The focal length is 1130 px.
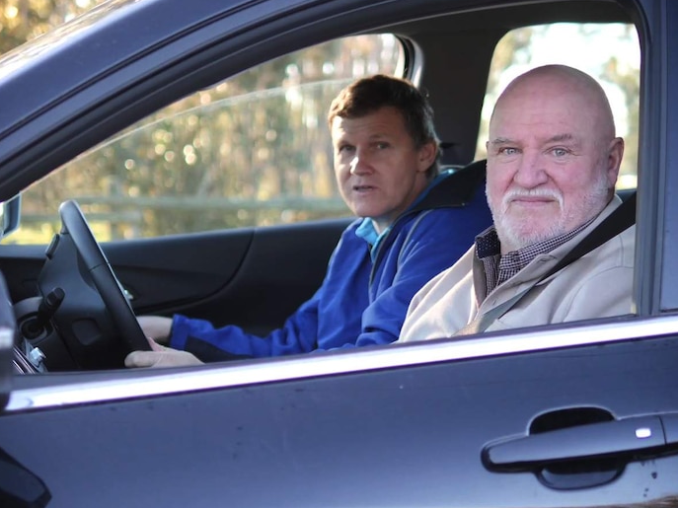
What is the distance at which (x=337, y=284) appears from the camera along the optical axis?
11.3ft

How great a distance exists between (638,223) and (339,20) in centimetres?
55

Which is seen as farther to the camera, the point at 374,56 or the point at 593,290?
the point at 374,56

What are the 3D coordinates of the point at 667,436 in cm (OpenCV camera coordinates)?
(44, 24, 152)

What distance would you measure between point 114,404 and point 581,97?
1.29 m

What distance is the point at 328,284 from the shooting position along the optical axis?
348 centimetres

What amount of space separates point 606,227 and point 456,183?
3.59 ft

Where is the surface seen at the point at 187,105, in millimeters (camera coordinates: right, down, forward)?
(-720, -706, 5372)

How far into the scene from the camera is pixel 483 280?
92.7 inches

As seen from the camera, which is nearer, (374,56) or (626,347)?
(626,347)

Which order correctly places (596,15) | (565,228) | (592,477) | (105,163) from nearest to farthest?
(592,477), (565,228), (596,15), (105,163)

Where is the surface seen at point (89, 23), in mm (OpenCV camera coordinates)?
(-375, -347, 1702)

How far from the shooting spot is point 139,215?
11.1m

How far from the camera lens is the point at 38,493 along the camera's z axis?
4.65 ft

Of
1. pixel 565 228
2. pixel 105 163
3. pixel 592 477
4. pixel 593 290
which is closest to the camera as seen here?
pixel 592 477

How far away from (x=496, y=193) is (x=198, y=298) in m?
1.61

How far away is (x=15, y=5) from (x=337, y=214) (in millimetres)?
3833

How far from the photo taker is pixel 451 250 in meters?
2.96

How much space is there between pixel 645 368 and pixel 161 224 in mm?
10322

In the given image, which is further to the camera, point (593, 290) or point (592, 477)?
point (593, 290)

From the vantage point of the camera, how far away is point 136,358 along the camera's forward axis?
2.54 m

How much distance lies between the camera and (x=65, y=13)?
11.6m

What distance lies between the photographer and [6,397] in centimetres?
137
